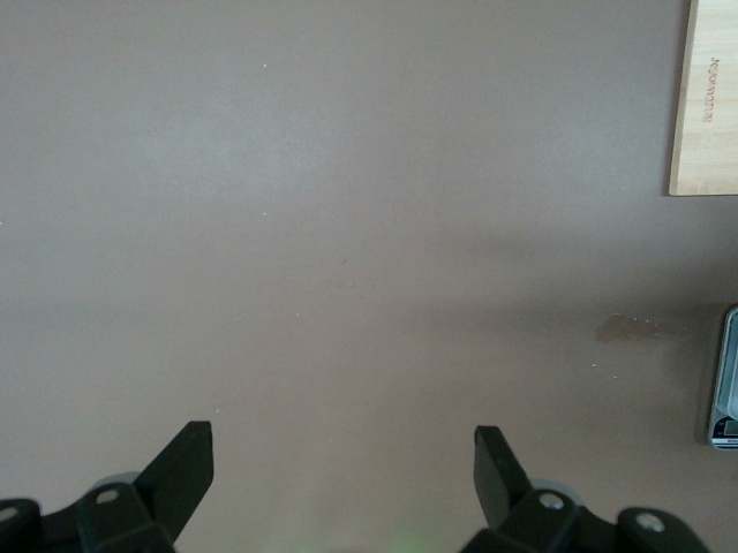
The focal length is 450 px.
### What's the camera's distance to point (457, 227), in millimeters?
Depth: 567 mm.

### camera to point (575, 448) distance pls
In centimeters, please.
About 62.6 cm.

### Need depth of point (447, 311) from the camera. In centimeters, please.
I'd say 59.0 cm.

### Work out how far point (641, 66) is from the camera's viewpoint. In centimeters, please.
Its depth is about 52.3 cm.

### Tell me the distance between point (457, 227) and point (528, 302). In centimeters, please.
Around 13.8 cm.

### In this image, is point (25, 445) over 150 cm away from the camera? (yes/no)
no

